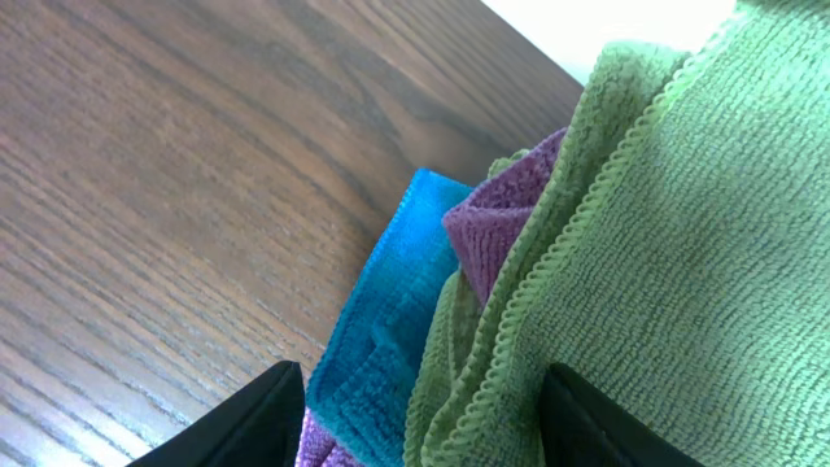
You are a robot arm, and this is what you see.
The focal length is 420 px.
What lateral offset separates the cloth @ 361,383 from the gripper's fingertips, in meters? 0.015 to the left
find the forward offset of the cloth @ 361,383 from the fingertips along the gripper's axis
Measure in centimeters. 1.8
